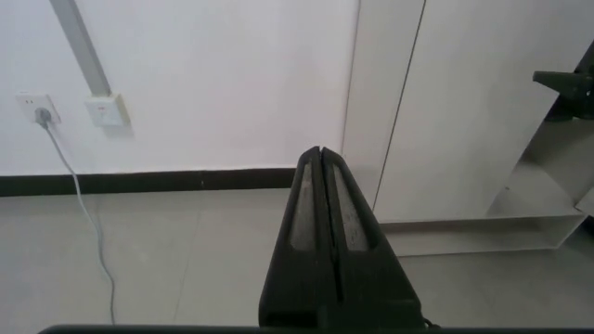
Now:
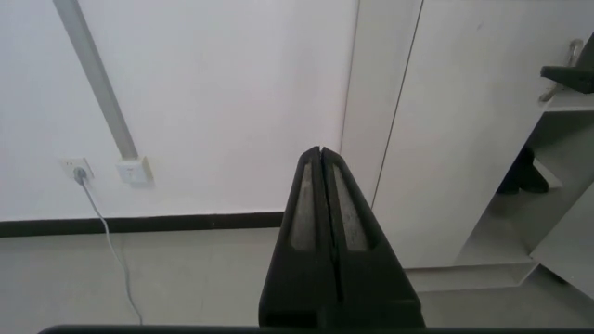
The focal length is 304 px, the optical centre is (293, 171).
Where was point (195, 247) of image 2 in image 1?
[181, 208]
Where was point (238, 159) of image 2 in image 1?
[230, 97]
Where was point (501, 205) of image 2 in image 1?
[536, 153]
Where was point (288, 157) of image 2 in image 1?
[287, 95]
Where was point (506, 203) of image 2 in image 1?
[542, 150]
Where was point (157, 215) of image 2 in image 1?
[137, 172]
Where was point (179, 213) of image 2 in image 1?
[163, 170]
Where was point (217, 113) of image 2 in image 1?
[203, 35]
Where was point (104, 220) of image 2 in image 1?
[76, 177]
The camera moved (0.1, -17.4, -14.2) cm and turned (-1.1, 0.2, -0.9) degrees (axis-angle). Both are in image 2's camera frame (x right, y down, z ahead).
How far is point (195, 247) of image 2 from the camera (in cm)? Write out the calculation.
In image 1: (181, 208)
Lens distortion: small
Corrected for the turn = (181, 208) rotated by (1.1, -0.2, 0.9) degrees = (180, 200)
Disparity in y = 200 - 247 = -47 px
Pixels from centre = 200 - 171 = 29 px
Depth = (focal length · move down - pixels from centre · move ahead) / disparity = (304 · (-17.4) - 29 · (-14.2)) / (-47) = (-5289.6 - (-411.8)) / (-47) = -4877.8 / (-47) = 103.8 cm
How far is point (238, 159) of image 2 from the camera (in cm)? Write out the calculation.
In image 1: (230, 97)
Lens distortion: small
Corrected for the turn = (230, 97) rotated by (1.1, -0.2, 0.9) degrees = (230, 90)
Disparity in y = 90 - 159 = -69 px
Pixels from centre = 90 - 171 = -81 px
Depth = (focal length · move down - pixels from centre · move ahead) / disparity = (304 · (-17.4) - (-81) · (-14.2)) / (-69) = (-5289.6 - 1150.2) / (-69) = -6439.8 / (-69) = 93.3 cm
